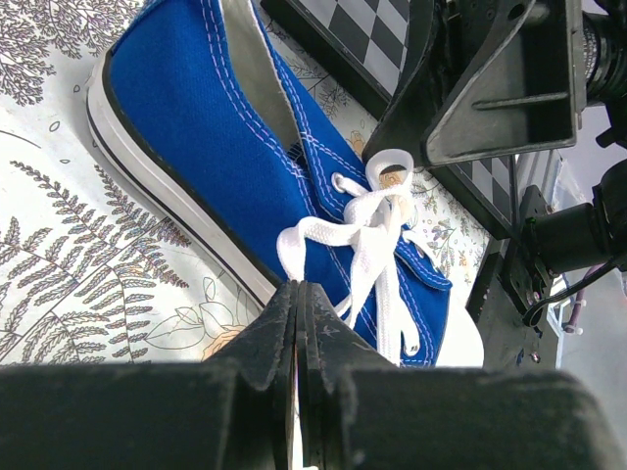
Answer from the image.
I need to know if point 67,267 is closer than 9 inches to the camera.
yes
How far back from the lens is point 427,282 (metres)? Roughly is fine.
0.22 metres
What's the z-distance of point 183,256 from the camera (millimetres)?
182 millimetres
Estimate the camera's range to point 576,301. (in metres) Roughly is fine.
0.50 metres
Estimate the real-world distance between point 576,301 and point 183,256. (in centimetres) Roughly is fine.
49 centimetres
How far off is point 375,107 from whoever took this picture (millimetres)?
314 millimetres
